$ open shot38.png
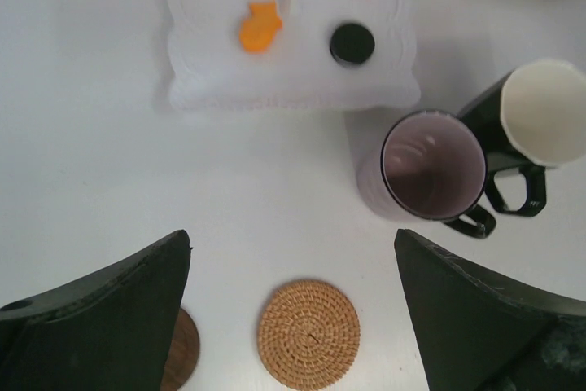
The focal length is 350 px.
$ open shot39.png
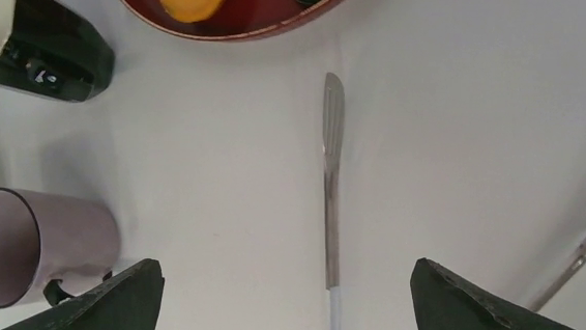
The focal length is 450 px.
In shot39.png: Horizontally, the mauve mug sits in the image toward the left.
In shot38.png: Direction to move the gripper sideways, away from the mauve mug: left.
